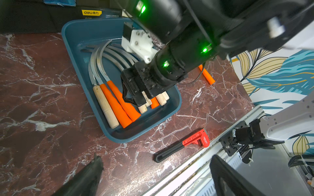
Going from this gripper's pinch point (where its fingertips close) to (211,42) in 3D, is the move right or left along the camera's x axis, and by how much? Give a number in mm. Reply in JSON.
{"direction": "right", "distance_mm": 61}

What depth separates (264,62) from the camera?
580mm

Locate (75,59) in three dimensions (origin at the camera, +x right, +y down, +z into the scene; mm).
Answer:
(-207, -91, 279)

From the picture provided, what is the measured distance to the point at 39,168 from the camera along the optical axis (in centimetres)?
24.1

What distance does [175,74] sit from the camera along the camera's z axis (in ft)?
0.57

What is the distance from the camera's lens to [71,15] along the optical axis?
1.051ft

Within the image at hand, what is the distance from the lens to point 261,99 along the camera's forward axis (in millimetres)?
635

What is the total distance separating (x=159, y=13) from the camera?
0.374 ft

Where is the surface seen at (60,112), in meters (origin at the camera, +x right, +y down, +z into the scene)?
(-0.253, 0.035, 0.288)

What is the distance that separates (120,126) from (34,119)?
0.20 metres

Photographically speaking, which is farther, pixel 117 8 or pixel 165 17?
pixel 117 8

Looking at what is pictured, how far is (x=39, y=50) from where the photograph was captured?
31.7 cm

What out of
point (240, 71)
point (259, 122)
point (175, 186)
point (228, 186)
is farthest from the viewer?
point (240, 71)

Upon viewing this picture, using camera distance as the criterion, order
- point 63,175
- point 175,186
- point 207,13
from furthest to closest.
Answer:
point 175,186
point 63,175
point 207,13

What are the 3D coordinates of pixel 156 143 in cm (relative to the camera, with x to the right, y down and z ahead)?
(0.0, 13.9, 35.3)

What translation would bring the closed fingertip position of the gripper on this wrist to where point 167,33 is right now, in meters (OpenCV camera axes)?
(0.013, -0.121, 0.032)

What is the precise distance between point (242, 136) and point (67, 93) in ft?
2.06

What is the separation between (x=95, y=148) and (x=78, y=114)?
10.0 cm

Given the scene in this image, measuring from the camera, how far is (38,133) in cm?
26.0

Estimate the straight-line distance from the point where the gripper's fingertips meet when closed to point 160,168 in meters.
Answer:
0.28

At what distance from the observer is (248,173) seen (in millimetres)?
445

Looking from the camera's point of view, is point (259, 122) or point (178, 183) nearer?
point (178, 183)

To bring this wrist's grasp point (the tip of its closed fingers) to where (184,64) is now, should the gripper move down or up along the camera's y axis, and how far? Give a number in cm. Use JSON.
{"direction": "up", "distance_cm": 9.5}

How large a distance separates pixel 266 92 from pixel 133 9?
80.4 cm

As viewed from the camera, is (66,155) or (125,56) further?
(125,56)

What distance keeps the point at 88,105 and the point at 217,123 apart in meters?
0.50

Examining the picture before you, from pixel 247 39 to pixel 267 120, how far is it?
1.253 ft
